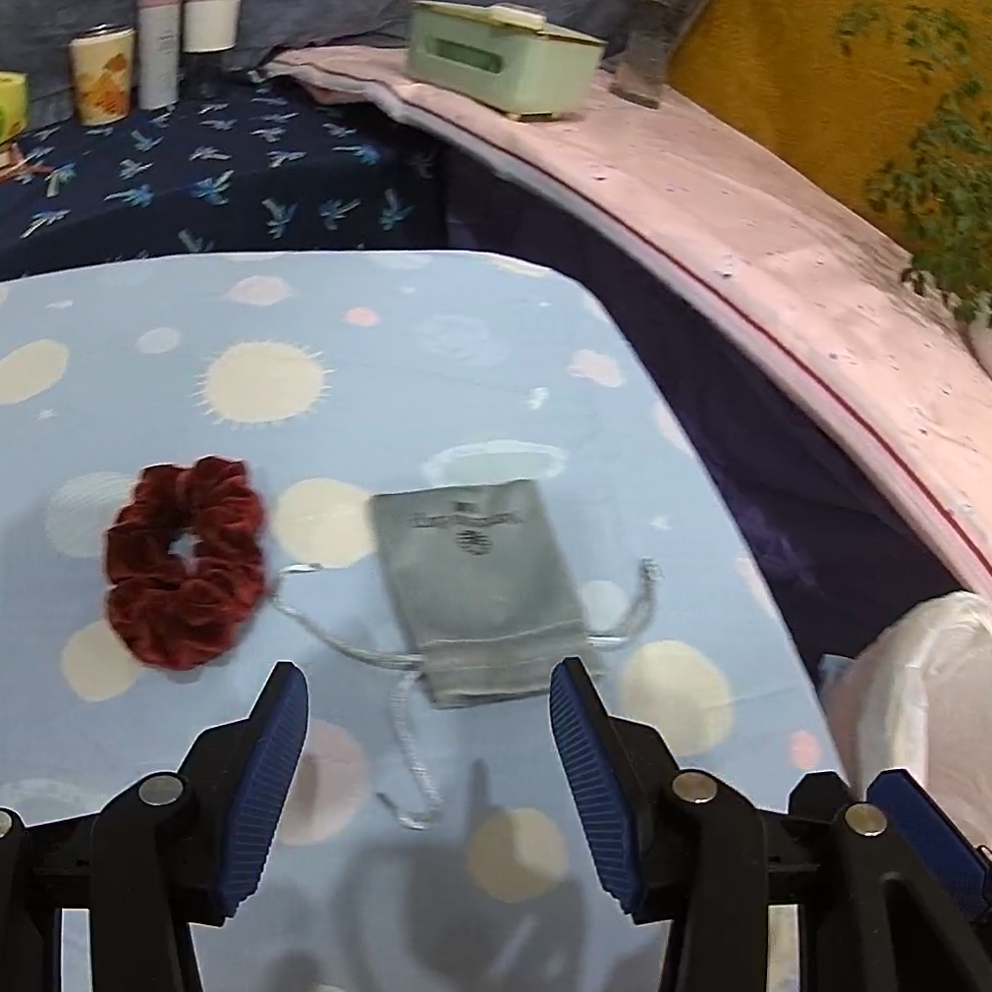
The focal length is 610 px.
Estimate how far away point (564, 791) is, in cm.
19.6
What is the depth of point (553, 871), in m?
0.18
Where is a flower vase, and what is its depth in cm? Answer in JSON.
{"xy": [655, 28], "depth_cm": 73.4}
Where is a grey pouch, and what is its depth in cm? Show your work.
Position in the image: (474, 570)
Edge pixels: (372, 525), (529, 695)
Apparent size = √((529 - 372)² + (695 - 525)²) = 231 px
Actual size ≈ 9.2 cm
Distance = focal length · actual size / apparent size = 610 · 9.2 / 231 = 24.3 cm
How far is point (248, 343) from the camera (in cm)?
31.1
